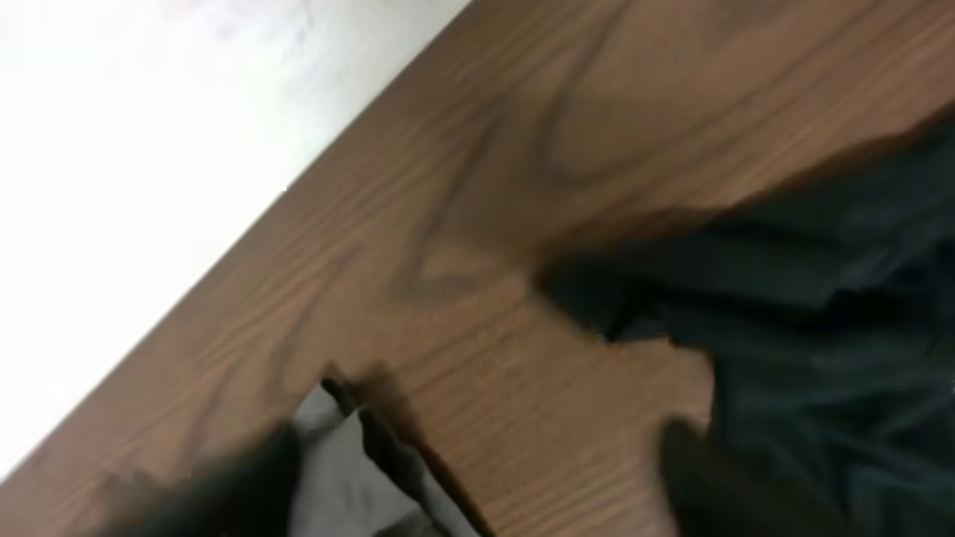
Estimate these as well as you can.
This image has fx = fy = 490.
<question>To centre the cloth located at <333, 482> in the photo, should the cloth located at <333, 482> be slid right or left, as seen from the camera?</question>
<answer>right</answer>
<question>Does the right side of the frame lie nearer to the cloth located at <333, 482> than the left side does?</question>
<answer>no</answer>
